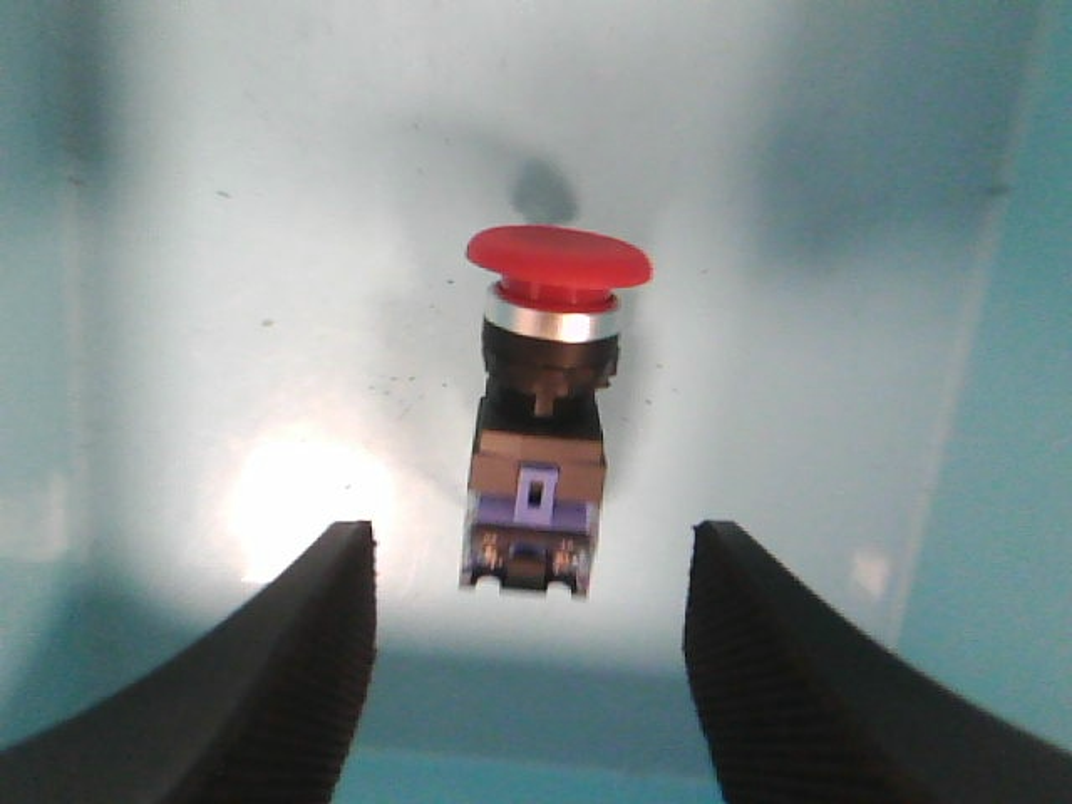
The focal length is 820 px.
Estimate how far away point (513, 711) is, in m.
0.23
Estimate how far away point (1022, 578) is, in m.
0.18
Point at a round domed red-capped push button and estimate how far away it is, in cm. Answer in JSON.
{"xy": [563, 268], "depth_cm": 15.5}
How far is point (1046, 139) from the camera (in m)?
0.18
